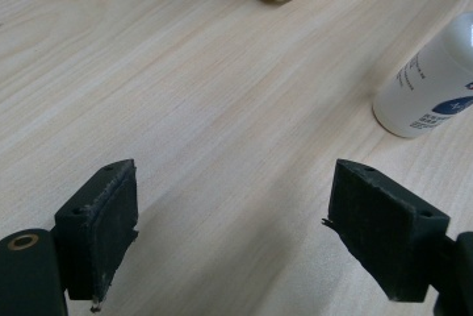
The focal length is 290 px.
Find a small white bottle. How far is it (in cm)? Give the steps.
Location: (435, 87)
Edge pixels: (420, 51), (469, 104)
Span in the image = sqrt((469 - 420)^2 + (104 - 51)^2) = 72 px
Physical span ≈ 2.8 cm
Distance from the camera = focal length * physical span / span in the image = 290 * 2.8 / 72 = 11.3 cm
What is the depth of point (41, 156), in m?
0.121
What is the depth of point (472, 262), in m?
0.054
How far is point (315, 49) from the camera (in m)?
0.162
